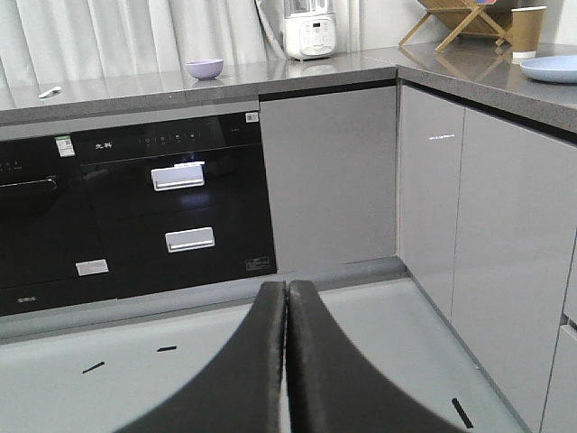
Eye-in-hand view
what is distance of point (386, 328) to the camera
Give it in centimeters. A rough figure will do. It's about 151 centimeters away.
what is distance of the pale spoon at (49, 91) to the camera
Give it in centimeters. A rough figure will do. It's about 158 centimeters away.
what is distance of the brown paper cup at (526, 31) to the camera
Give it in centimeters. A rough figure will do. It's about 127 centimeters away.
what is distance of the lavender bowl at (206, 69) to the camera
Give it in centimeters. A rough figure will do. It's about 151 centimeters away.
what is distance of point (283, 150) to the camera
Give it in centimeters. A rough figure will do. It's about 152 centimeters away.
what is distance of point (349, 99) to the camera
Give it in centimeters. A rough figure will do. It's about 148 centimeters away.
